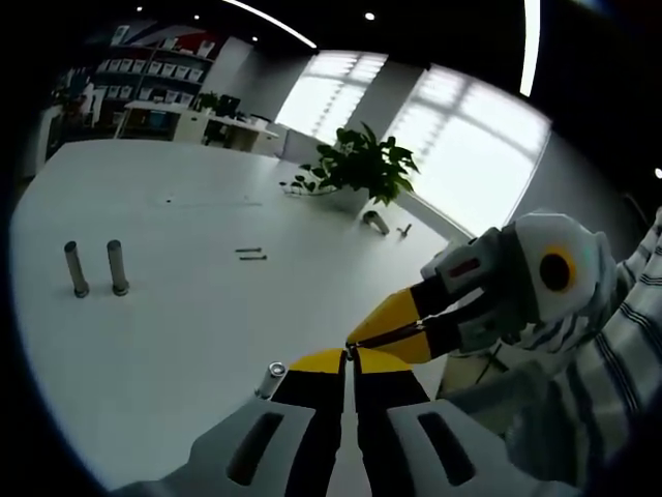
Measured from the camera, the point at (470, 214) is 209 cm away.
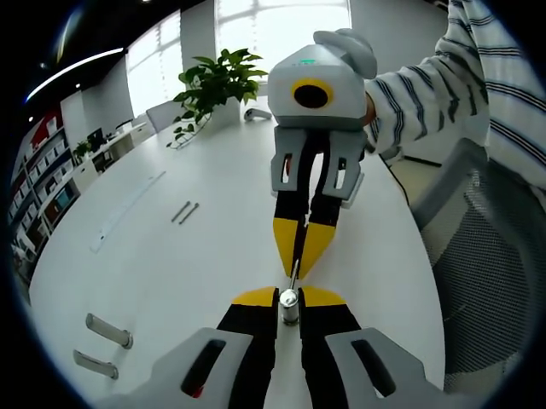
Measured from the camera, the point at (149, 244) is 22 cm away.
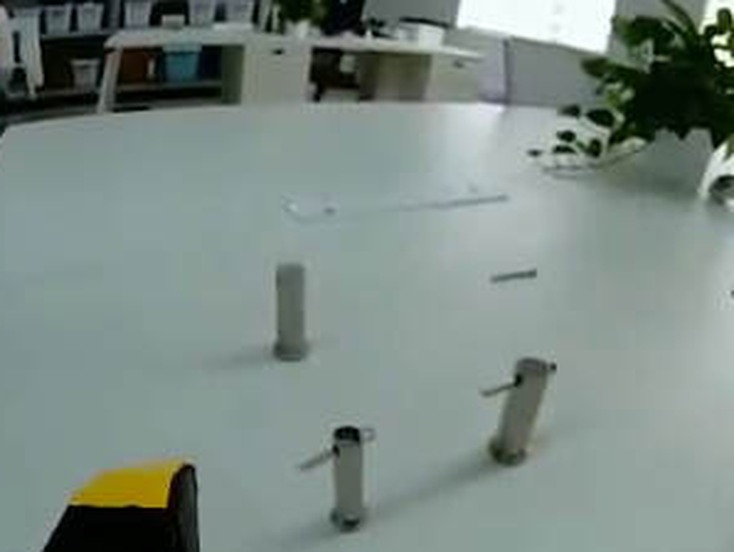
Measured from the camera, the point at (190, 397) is 31 cm away.
